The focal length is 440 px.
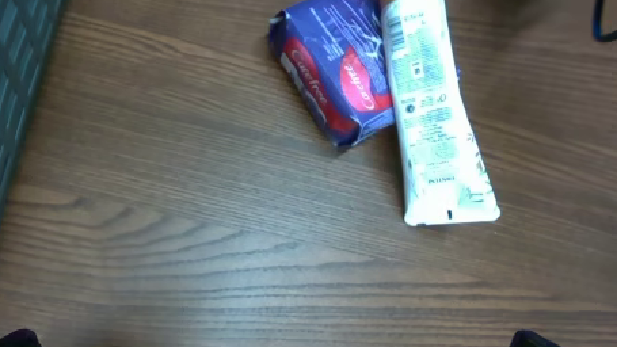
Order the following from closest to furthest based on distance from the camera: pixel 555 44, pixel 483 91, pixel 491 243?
pixel 491 243, pixel 483 91, pixel 555 44

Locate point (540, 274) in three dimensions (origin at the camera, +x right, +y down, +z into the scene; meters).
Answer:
(0.215, 0.095, 0.425)

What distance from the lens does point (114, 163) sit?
1.151 feet

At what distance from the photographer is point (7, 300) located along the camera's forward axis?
301mm

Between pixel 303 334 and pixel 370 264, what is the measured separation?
0.275ft

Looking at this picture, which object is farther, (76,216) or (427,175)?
(427,175)

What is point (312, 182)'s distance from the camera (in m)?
0.392

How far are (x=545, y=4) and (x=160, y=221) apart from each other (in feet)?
1.581

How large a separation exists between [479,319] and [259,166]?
236 mm

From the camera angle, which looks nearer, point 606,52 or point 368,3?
point 368,3

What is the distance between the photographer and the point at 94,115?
0.358 m

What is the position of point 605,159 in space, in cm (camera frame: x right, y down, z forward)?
(30.6, -1.4, 48.5)

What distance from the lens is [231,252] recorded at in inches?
13.99

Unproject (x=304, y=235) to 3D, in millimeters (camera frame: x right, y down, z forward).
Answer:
(-4, 53, 376)

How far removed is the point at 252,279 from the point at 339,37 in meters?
0.211

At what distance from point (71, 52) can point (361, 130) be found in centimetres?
25.7

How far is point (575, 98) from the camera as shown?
1.638 feet

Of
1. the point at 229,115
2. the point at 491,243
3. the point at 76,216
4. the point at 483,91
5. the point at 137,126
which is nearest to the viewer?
the point at 76,216

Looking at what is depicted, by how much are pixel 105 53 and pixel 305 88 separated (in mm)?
178

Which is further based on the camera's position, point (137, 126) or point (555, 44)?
point (555, 44)

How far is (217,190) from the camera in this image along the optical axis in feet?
1.206

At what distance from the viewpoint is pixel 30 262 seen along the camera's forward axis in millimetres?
313

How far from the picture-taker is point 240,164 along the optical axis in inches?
14.94
